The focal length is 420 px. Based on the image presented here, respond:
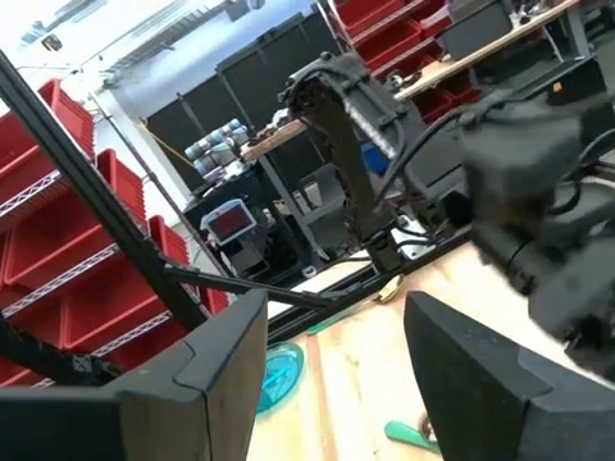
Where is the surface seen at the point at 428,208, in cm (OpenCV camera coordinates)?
(9.9, -1.8, 34.4)

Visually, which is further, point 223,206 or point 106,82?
point 106,82

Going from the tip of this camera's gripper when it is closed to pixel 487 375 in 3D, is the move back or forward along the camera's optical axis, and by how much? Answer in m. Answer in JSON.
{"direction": "back", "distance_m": 0.040}

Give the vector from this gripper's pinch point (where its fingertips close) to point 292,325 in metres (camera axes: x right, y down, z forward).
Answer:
(-0.036, 0.158, 0.657)

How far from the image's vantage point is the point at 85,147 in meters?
1.55

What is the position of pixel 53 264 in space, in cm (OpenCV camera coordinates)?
(-99.6, 13.3, 158.9)

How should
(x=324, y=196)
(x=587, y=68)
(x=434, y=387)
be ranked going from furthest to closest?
(x=324, y=196) > (x=587, y=68) > (x=434, y=387)

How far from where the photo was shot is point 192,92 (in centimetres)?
437.9

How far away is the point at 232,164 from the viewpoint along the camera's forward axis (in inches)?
106.86

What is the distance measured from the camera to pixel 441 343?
0.08m

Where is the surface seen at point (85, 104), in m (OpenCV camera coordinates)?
(-0.977, -0.554, 1.790)

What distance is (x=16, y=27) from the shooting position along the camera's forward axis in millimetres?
3698

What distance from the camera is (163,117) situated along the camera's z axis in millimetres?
4506

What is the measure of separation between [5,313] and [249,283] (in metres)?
1.49

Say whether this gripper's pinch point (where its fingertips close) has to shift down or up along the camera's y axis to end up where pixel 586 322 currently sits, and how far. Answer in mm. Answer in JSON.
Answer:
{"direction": "down", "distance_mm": 32}

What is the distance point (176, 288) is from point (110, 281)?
1.24 meters

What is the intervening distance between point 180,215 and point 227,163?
28.89 inches

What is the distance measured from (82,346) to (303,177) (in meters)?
1.89

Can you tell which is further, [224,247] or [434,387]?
[224,247]

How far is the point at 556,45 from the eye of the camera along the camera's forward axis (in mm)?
2849

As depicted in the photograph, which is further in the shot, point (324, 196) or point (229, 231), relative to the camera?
point (324, 196)

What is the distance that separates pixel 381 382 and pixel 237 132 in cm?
291.4

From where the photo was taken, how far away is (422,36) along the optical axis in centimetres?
341.1

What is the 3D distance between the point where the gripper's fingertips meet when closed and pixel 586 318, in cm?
18.7

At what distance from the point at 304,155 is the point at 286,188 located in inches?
12.94

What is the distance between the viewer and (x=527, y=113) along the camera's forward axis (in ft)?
0.89

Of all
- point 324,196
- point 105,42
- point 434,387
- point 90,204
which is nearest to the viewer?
point 434,387
